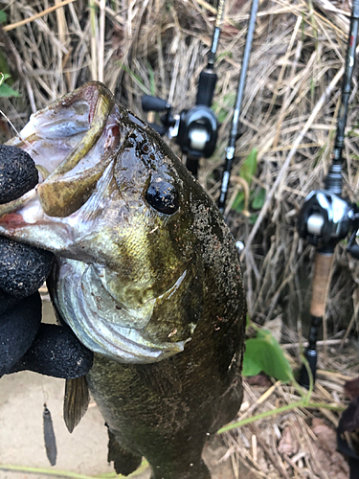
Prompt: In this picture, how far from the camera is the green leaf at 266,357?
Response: 0.634 meters

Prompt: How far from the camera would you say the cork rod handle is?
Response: 0.620 meters

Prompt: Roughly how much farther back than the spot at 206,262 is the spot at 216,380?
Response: 0.057 meters

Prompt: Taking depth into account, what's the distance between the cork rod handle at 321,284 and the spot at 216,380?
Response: 0.250 meters

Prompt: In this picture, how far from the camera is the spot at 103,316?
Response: 0.345 meters

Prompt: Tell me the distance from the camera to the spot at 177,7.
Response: 0.704 meters

